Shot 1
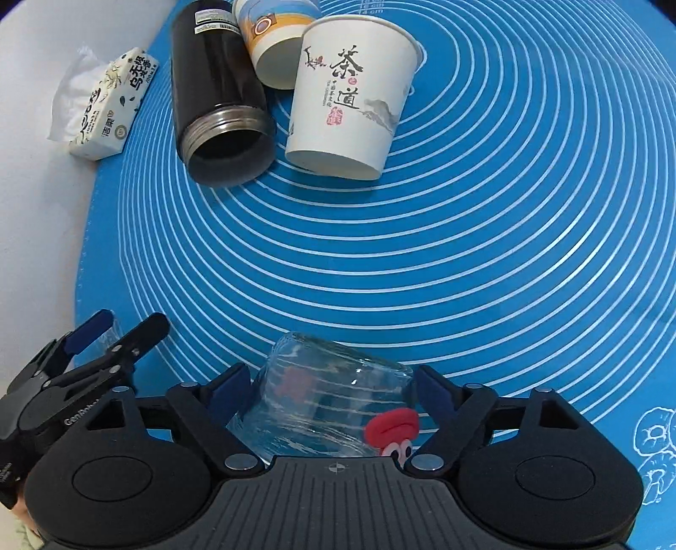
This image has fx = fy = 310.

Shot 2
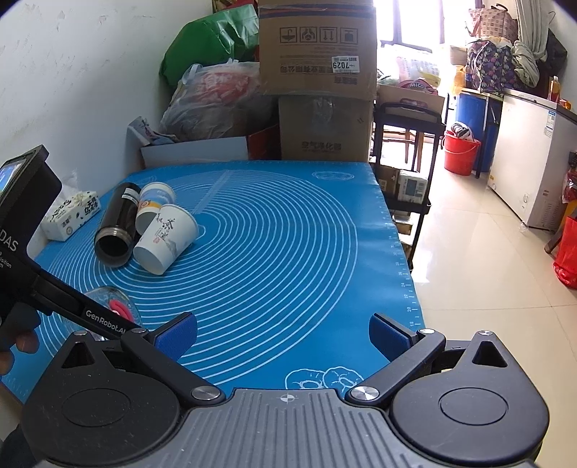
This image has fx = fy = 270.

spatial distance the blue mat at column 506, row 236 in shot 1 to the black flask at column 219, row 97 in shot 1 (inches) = 7
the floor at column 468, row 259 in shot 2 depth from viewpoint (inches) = 40
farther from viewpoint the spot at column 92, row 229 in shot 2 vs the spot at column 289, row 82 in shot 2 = spot at column 289, row 82 in shot 2
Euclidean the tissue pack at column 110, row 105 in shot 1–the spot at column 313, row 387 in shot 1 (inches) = 14
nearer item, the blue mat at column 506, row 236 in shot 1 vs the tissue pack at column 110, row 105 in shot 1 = blue mat
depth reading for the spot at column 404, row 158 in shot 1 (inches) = 7
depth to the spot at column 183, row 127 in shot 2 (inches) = 27
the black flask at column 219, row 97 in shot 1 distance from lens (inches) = 6
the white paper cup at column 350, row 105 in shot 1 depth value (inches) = 5
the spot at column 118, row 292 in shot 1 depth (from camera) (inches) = 10
